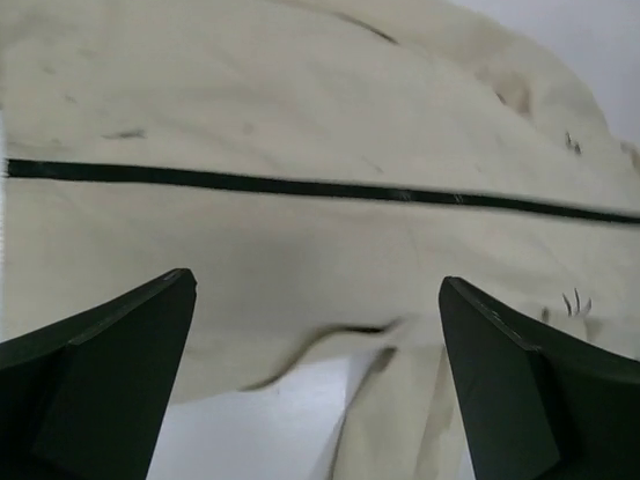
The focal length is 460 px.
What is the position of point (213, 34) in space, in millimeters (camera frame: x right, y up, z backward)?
(-83, 160, -348)

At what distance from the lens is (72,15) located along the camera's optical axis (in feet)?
1.036

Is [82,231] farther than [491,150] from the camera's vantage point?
No

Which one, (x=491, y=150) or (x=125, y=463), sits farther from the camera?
(x=491, y=150)

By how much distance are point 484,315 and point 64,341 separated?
8.9 centimetres

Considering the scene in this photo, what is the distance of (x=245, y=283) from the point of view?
35.4 cm

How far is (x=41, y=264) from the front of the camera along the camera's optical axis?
31.7 centimetres

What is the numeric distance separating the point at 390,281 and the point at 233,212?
5.56 inches

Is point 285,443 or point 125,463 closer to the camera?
point 125,463

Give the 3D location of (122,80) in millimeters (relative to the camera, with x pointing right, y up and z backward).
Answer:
(-143, 116, -326)

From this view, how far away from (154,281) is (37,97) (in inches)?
10.11

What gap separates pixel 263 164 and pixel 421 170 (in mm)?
136

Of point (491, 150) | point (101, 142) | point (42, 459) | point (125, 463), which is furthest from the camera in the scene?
point (491, 150)

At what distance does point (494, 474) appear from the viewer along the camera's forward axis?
3.90 inches

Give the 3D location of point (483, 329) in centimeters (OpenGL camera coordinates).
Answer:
(3.8, -2.1, -10.5)

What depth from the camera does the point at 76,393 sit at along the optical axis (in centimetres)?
8.5

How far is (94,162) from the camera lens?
319 millimetres

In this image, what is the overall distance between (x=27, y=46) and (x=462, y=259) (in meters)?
0.369

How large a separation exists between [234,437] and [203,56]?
1.021 feet

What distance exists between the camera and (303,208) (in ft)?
1.172

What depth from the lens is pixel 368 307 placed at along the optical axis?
377mm

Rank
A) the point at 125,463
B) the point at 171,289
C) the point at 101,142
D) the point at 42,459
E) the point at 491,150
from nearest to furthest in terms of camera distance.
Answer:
the point at 42,459 < the point at 125,463 < the point at 171,289 < the point at 101,142 < the point at 491,150

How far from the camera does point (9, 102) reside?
30.9 cm
